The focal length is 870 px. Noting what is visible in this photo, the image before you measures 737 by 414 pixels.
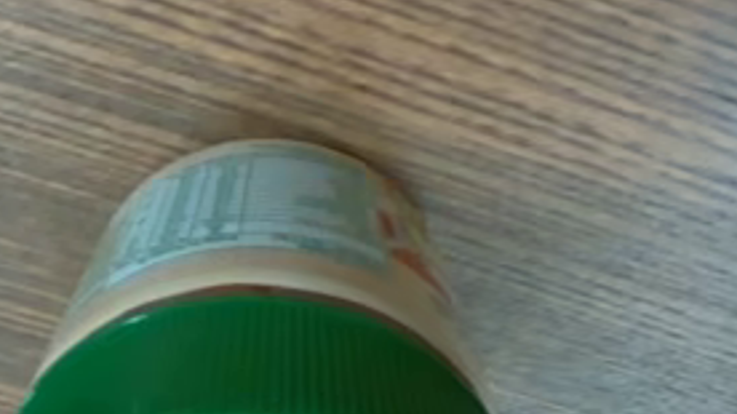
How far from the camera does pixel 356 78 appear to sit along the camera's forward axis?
0.155 meters

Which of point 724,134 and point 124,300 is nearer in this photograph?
point 124,300

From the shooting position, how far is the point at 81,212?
161mm

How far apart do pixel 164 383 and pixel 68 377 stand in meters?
0.015

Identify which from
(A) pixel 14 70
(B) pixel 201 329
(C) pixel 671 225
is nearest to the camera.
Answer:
(B) pixel 201 329

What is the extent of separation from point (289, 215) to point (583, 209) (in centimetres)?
7.0

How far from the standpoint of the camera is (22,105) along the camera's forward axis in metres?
0.152

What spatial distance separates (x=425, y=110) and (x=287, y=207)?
1.77 inches

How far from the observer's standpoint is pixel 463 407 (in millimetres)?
98

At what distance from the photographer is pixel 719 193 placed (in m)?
0.169

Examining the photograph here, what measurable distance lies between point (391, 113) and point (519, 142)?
0.024m

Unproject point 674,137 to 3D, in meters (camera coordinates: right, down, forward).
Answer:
(0.055, -0.012, 0.164)

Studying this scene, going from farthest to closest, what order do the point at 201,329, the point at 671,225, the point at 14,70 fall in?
the point at 671,225 → the point at 14,70 → the point at 201,329

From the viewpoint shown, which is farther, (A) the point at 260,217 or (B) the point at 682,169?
(B) the point at 682,169

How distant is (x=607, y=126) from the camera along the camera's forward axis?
0.531 ft

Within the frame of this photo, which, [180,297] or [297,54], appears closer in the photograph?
[180,297]

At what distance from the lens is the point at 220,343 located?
89 mm

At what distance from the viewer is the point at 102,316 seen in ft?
0.336

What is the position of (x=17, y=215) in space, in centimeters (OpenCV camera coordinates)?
(-6.8, 0.2, 16.0)

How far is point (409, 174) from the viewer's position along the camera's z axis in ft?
0.534

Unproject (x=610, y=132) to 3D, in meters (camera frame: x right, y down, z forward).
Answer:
(0.043, -0.013, 0.162)

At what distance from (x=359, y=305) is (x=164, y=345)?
2.4 centimetres

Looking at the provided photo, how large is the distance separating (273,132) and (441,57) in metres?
0.033
